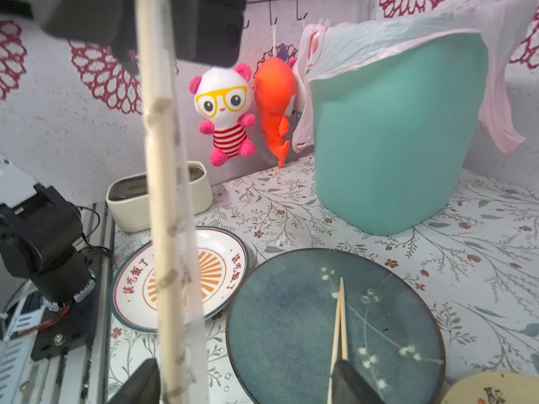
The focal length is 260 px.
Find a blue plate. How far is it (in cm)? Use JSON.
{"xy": [281, 314], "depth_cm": 31.3}
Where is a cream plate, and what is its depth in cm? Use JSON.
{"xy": [222, 251], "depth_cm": 42.5}
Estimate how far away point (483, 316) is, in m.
0.287
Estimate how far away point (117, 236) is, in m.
0.514
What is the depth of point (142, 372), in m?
0.085
